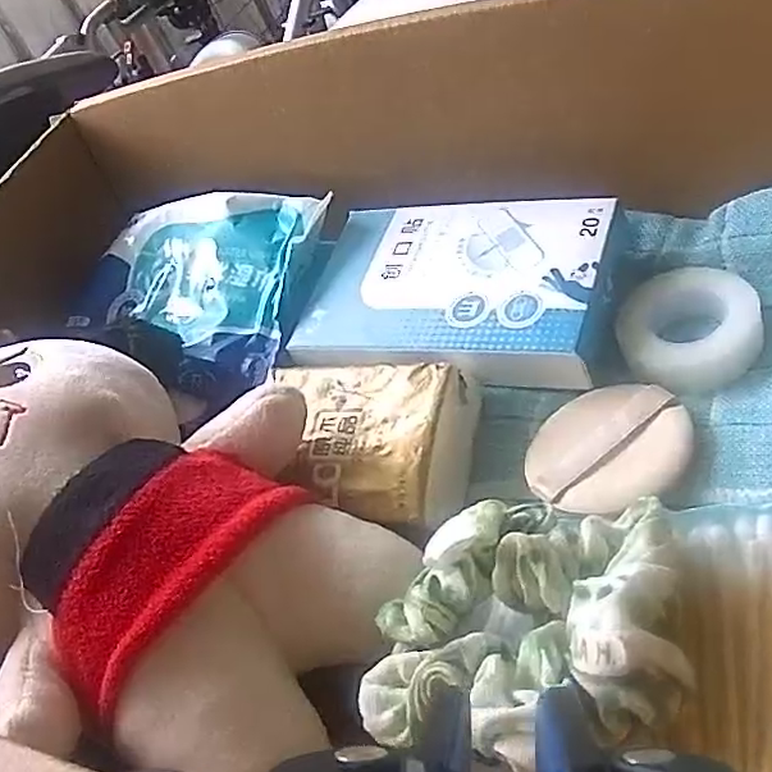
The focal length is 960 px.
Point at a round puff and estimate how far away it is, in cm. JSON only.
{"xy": [613, 451], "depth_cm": 32.1}
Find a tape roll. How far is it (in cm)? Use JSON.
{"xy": [690, 329], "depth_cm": 34.6}
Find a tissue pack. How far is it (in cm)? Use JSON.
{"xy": [383, 438], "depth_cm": 31.9}
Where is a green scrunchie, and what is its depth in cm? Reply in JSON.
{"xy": [524, 604], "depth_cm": 25.9}
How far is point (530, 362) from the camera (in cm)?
33.2
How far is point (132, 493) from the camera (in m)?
0.278
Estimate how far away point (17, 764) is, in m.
0.178
